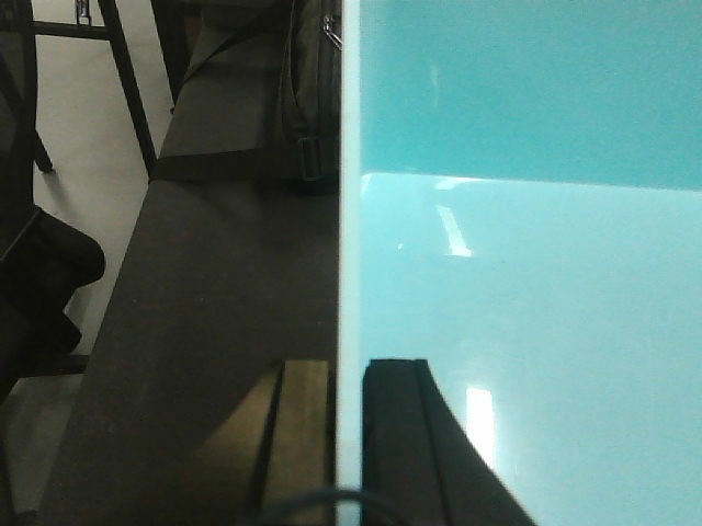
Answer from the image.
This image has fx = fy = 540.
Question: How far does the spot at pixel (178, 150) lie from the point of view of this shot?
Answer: Close to 71.5cm.

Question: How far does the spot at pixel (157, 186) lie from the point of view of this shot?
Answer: Close to 67.2cm.

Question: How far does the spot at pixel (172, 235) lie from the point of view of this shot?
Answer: Close to 61.3cm.

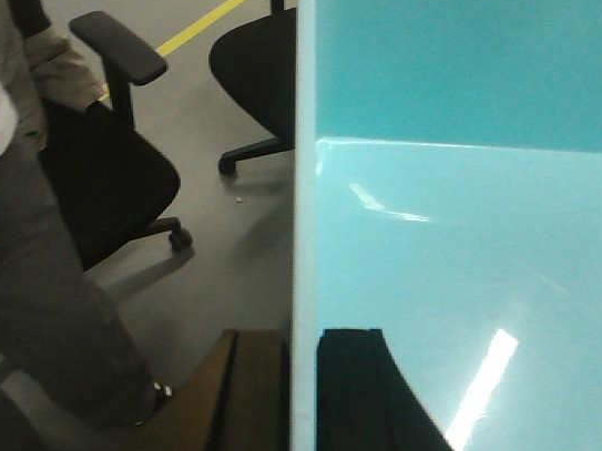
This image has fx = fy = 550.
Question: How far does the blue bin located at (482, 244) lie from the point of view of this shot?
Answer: Close to 21.4cm.

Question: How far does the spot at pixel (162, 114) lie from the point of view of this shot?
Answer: Close to 159.4cm.

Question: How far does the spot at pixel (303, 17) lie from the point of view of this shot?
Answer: Close to 13.9cm.

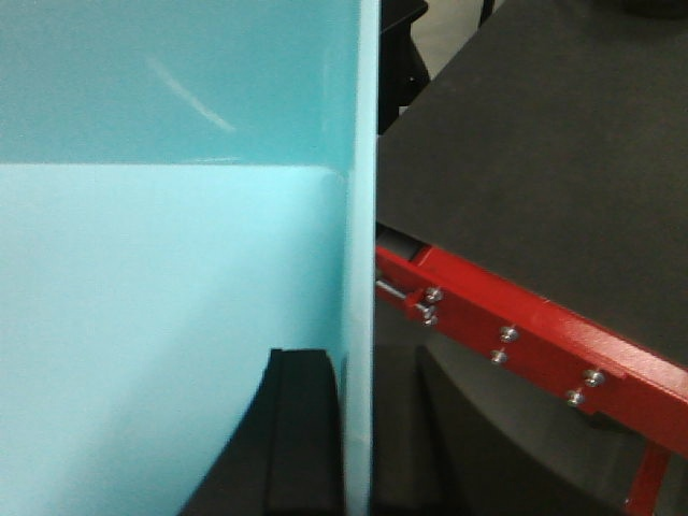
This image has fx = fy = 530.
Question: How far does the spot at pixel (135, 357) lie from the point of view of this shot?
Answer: Close to 19.9cm.

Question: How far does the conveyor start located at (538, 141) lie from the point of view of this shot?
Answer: Close to 65.0cm.

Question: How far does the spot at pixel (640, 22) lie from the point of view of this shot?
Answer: Close to 77.8cm.

